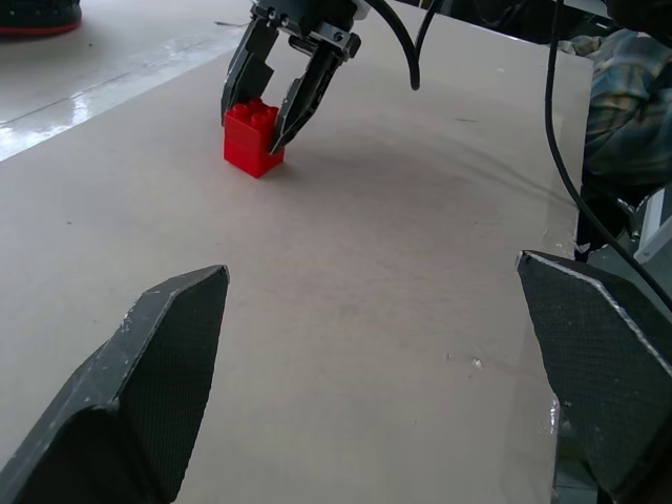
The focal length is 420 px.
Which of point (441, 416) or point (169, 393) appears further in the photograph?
point (441, 416)

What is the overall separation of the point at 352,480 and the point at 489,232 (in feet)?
0.59

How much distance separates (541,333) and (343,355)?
11.8 centimetres

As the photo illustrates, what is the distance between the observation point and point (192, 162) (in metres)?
0.29

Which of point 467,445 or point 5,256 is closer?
point 467,445

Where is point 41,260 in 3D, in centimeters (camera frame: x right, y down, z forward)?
(-15.4, 0.4, 21.3)

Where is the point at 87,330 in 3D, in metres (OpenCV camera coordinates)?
(-0.116, 0.036, 0.190)

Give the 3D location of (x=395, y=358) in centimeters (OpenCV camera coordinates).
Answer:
(2.8, 5.1, 19.9)

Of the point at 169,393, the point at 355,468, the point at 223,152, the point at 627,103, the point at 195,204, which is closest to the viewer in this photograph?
the point at 169,393

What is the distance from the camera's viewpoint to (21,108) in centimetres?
30.6

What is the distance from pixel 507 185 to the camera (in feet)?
1.03

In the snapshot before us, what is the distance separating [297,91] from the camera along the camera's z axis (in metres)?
0.26

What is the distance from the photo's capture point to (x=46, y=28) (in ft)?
1.23

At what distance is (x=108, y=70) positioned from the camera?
0.36 m

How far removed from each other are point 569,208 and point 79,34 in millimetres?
470

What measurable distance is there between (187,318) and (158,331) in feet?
0.04

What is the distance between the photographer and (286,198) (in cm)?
27.4

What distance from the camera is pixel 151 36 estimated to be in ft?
1.36

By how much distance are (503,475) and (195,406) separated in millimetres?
143

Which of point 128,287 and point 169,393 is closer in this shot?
point 169,393

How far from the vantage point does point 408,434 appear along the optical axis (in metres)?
0.17

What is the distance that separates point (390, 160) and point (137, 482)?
28.8 cm

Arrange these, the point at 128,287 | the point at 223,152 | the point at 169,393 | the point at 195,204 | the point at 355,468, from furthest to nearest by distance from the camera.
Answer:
the point at 223,152, the point at 195,204, the point at 128,287, the point at 355,468, the point at 169,393
